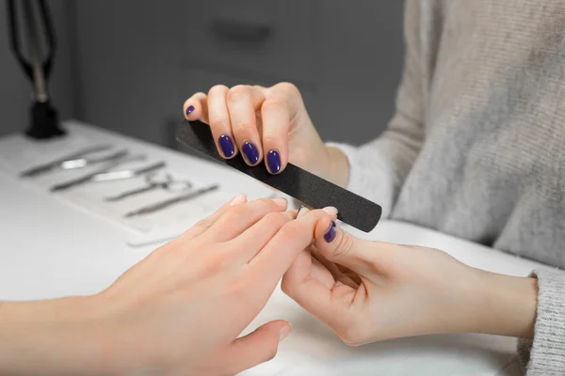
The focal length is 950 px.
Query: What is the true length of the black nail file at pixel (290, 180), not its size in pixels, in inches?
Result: Probably 6.3 inches.
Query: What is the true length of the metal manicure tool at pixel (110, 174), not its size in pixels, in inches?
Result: Probably 4.8 inches.
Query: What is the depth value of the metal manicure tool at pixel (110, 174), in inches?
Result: The metal manicure tool at pixel (110, 174) sits about 39.5 inches away.
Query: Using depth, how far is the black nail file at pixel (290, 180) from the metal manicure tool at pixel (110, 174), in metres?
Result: About 0.349 metres apart.
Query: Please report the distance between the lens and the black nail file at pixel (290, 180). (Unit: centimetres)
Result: The camera is 70.9 centimetres from the black nail file at pixel (290, 180).
